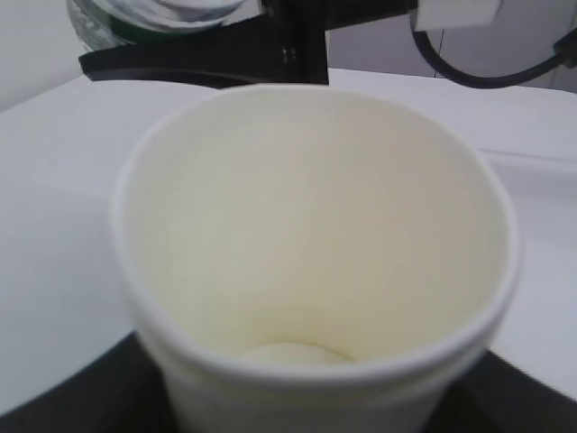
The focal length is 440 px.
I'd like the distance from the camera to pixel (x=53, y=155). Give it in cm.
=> 37 cm or so.
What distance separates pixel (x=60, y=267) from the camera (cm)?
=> It's about 26 cm away.
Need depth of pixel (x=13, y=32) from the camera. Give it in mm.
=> Somewhere near 459 mm.
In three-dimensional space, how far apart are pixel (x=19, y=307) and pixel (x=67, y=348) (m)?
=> Around 0.04 m, point to point.
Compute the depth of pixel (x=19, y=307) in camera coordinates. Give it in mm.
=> It's about 234 mm away.
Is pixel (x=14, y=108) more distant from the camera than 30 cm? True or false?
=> True
